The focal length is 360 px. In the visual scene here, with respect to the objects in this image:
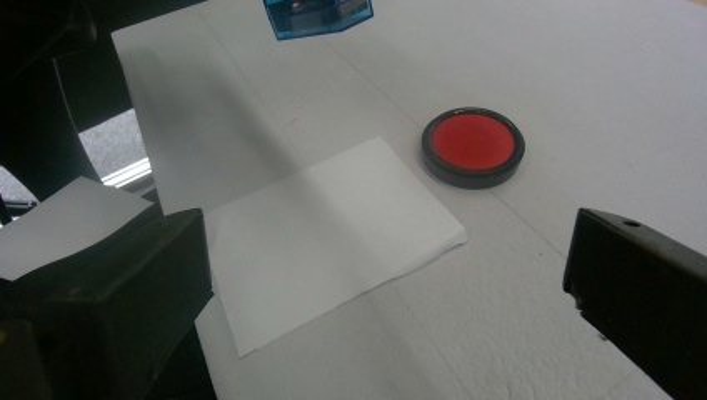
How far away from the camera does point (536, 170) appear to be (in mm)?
244

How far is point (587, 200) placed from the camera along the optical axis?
22.6 centimetres

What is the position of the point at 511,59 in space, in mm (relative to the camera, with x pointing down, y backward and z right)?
(-125, -322, 141)

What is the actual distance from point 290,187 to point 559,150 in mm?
191

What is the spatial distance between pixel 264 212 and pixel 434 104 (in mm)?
162

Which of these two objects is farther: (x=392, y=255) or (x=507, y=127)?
(x=507, y=127)

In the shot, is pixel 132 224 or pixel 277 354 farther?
pixel 132 224

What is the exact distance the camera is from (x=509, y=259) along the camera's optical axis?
0.686 feet

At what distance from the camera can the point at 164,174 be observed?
0.285 meters

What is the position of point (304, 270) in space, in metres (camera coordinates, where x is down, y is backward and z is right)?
(0.043, -0.220, -0.029)

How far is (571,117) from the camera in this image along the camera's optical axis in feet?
0.886

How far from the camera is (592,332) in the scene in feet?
0.591

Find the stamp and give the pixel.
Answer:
(319, 17)

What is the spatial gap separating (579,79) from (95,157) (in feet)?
4.879

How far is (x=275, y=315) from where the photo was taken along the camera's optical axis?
205mm

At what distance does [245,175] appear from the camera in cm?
27.4

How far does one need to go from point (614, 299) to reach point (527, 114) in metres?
0.231

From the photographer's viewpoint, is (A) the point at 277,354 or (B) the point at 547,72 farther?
(B) the point at 547,72
